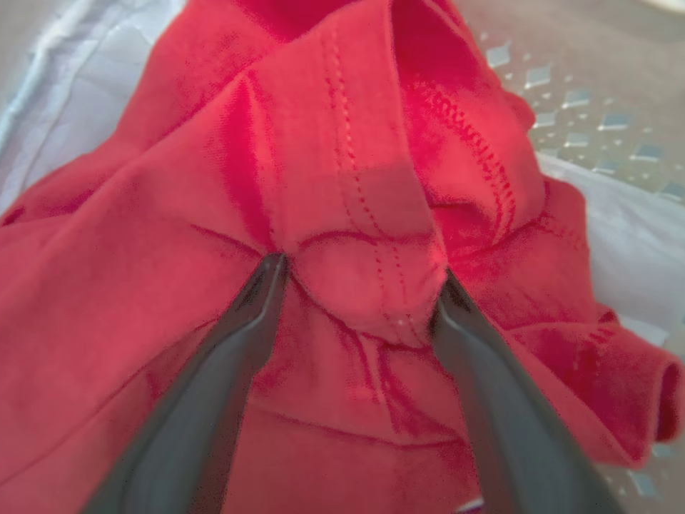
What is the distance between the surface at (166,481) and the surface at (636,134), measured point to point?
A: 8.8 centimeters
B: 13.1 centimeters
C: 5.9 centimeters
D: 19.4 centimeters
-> B
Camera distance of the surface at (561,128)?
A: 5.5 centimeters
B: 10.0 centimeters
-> B
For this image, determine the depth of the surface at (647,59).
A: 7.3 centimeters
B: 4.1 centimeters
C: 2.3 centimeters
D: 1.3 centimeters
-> A
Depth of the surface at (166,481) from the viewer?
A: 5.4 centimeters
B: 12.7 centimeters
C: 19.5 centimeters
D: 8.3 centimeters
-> A
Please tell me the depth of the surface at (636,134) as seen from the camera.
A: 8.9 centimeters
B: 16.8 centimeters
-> A
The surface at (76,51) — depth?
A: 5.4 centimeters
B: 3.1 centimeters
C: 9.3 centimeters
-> C
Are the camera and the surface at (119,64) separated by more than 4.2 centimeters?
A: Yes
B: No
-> A
